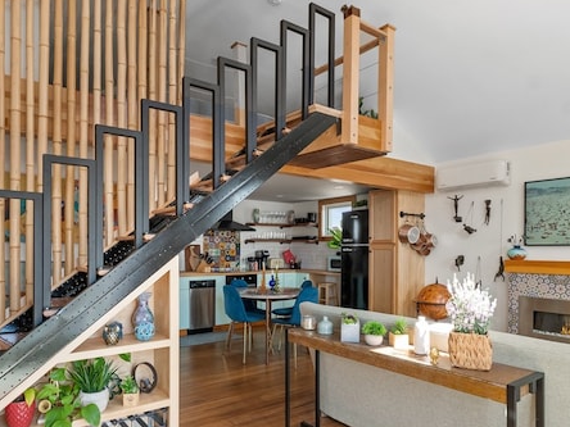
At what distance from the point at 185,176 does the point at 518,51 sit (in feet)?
11.3

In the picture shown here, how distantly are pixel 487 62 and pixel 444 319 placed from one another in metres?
3.19

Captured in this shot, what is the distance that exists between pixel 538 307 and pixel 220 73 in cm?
437

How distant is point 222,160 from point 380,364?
1.42 meters

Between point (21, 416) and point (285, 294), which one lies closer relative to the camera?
point (21, 416)

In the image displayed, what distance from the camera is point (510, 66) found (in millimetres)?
4192

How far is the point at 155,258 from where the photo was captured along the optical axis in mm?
2148

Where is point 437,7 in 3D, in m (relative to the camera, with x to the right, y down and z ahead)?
(1.33, -1.82, 3.87)

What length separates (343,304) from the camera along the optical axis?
6.39 meters

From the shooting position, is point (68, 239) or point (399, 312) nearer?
point (68, 239)

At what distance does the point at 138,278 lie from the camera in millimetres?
2108

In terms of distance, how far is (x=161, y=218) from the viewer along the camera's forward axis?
2716 mm

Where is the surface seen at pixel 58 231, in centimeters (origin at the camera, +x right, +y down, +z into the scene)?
(-157, 12, 275)

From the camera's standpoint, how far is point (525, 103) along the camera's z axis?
14.9ft

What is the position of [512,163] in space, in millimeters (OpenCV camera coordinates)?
(2669, -582, 5177)

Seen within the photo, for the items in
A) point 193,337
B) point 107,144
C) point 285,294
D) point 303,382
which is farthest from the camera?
point 193,337

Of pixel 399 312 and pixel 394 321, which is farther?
pixel 399 312

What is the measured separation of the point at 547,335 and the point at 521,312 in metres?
0.32

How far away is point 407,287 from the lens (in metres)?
5.77

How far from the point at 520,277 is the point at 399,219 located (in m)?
1.54

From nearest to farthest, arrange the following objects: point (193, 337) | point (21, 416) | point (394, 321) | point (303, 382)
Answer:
point (21, 416)
point (394, 321)
point (303, 382)
point (193, 337)

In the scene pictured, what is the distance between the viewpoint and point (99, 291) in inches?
78.0

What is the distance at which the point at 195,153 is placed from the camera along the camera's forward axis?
11.8 ft
